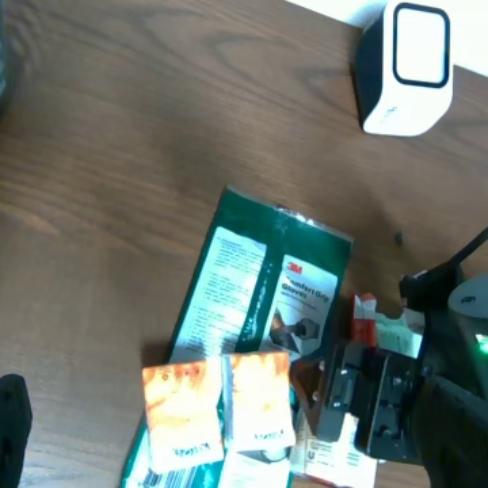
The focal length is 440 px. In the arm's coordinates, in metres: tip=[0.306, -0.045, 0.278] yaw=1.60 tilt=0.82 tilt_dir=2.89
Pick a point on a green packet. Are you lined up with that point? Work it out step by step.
Green packet: pixel (259, 304)
Spot straight below the gripper: (116, 393)
Offset right in the image ≈ 0.120 m
Offset up in the image ≈ 0.079 m
Image right, in the arm's axes = (cos(yaw), sin(yaw)) = (cos(1.60), sin(1.60)) = (-0.029, 1.000)
Image up, in the arm's axes = (-sin(yaw), cos(yaw)) = (-1.000, -0.029)
Move = offset right × image right + offset up × image up = 0.120 × (-0.029, 1.000) + 0.079 × (-1.000, -0.029) = (-0.082, 0.118) m
Goal = tip + move = (0.306, -0.045) + (-0.082, 0.118) = (0.224, 0.073) m
Length of the move = √((-0.082)² + 0.118²) = 0.144 m
Lined up (within 0.02 m)? 0.144 ≥ 0.02, so no
